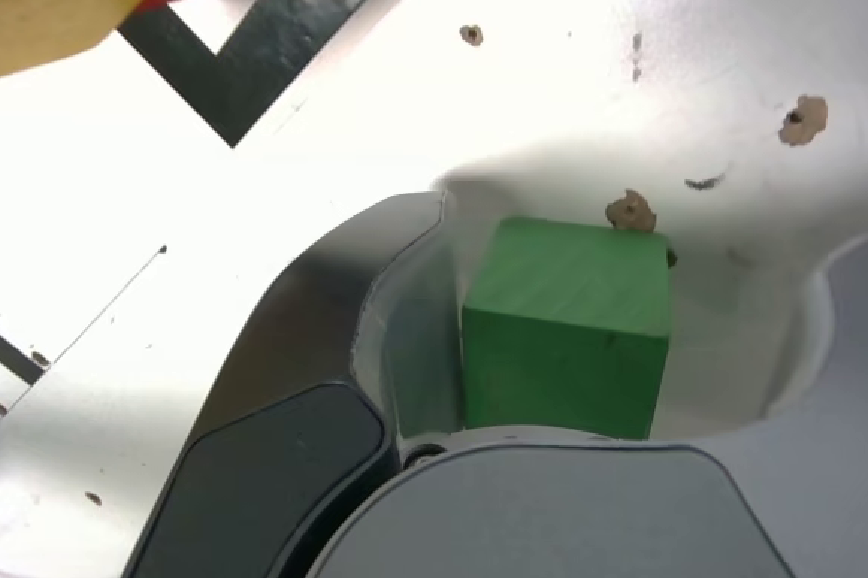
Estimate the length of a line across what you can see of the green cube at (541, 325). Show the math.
Actual span ~ 4.0 cm
Opposite edges: (461, 320), (670, 334)
Span in the image = sqrt((670 - 461)**2 + (334 - 320)**2) = 209 px
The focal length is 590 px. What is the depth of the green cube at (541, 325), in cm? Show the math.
Distance from the camera = focal length * actual span / span in the image = 590 * 4.0 / 209 = 11.3 cm
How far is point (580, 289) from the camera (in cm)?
12.2
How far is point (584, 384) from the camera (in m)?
0.118
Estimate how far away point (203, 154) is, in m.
0.166
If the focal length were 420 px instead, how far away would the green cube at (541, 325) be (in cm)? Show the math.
Distance from the camera = focal length * actual span / span in the image = 420 * 4.0 / 209 = 8.0 cm
